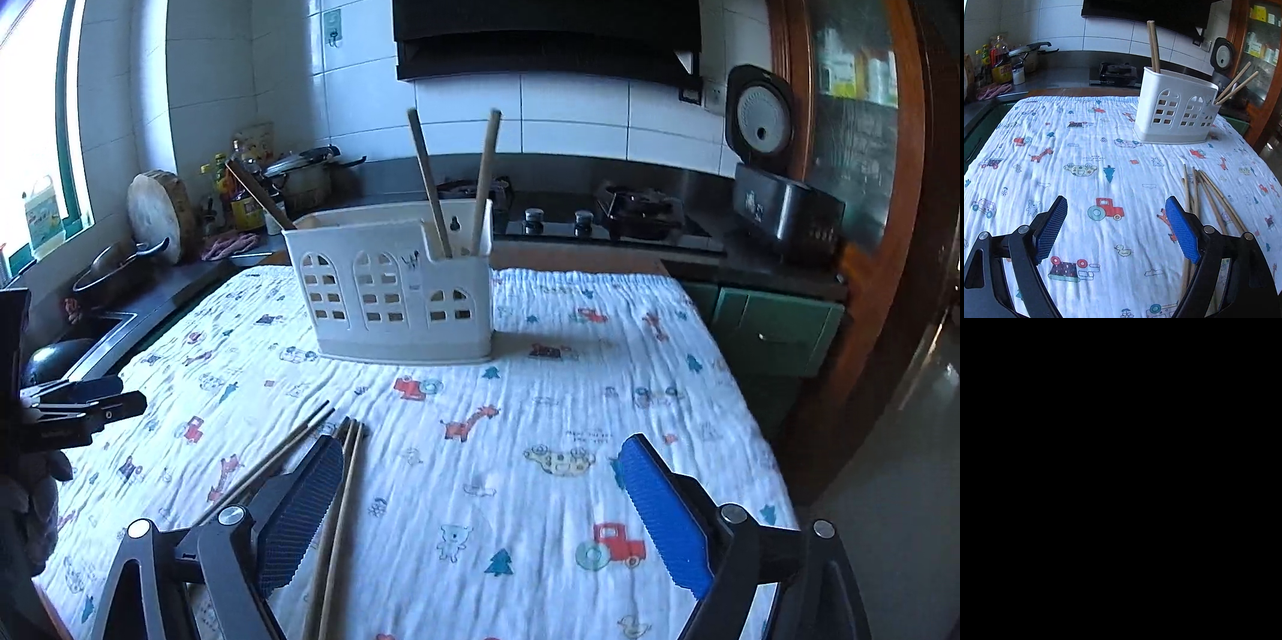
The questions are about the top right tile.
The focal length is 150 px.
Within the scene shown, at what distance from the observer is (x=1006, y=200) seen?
16.6 centimetres

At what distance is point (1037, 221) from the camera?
0.247 feet

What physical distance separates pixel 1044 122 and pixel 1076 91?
0.224 m

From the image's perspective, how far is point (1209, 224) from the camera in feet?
0.616

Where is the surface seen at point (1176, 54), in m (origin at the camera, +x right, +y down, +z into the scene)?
(0.431, -0.816, 0.944)

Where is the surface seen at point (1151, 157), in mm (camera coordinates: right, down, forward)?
(52, -2, 279)

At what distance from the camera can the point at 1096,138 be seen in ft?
0.984

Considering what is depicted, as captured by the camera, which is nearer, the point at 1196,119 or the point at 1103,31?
the point at 1196,119

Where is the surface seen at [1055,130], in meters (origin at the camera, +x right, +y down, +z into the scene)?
(-0.142, -0.060, 0.302)

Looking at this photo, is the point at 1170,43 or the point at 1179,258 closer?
the point at 1179,258

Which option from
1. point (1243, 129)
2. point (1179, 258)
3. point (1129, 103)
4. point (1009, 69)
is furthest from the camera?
point (1243, 129)

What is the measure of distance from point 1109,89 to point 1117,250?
0.531 m

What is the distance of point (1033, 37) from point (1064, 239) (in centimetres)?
119.0

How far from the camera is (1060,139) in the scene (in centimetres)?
28.2

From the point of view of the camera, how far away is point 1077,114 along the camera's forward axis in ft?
1.187

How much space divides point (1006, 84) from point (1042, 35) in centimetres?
53.0

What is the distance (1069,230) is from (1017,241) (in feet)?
0.371

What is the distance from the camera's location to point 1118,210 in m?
0.193

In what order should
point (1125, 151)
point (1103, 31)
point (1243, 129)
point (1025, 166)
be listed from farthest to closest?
point (1243, 129) > point (1103, 31) > point (1125, 151) > point (1025, 166)

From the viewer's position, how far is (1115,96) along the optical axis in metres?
0.467

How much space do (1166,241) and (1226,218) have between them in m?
0.118

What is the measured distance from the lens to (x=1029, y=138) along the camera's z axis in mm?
271

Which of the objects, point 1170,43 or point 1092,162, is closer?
point 1092,162
